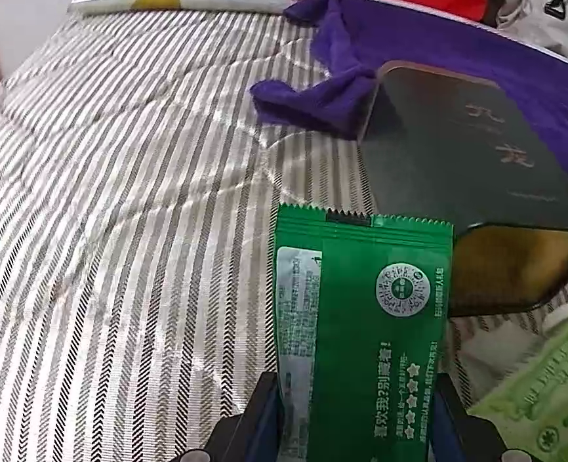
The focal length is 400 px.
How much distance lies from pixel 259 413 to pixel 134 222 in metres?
0.125

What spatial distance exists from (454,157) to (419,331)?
0.236 ft

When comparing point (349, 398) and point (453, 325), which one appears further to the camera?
point (453, 325)

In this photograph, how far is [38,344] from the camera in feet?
0.462

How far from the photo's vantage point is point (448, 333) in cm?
16.0

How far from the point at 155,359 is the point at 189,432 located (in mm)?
31

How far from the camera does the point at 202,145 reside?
0.229m

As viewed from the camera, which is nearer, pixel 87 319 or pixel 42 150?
pixel 87 319

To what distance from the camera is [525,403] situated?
0.358 ft

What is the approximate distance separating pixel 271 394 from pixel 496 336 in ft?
0.379

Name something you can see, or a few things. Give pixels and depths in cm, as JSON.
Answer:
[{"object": "dark green foil packet", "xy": [355, 402], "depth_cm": 10.3}, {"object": "striped bed", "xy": [65, 232], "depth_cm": 17.9}, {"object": "dark green tin box", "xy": [473, 180], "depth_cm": 13.3}]

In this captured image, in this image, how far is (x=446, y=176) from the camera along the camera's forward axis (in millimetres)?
136

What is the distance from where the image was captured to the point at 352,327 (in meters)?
0.110

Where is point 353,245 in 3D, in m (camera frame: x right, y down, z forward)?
(0.020, 0.004, 0.117)

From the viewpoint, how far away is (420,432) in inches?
3.85

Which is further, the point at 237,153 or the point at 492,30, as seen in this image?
the point at 492,30

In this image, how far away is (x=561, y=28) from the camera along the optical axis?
39.2cm

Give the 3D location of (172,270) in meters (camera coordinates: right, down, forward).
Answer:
(-0.049, 0.016, 0.170)
